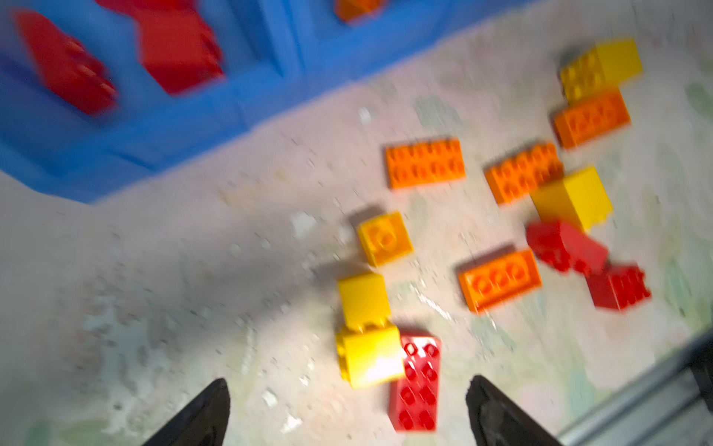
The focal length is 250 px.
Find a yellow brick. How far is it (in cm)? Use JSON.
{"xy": [573, 200], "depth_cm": 20.0}
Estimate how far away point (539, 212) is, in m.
0.23
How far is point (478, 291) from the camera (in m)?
0.20
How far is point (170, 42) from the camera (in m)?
0.16
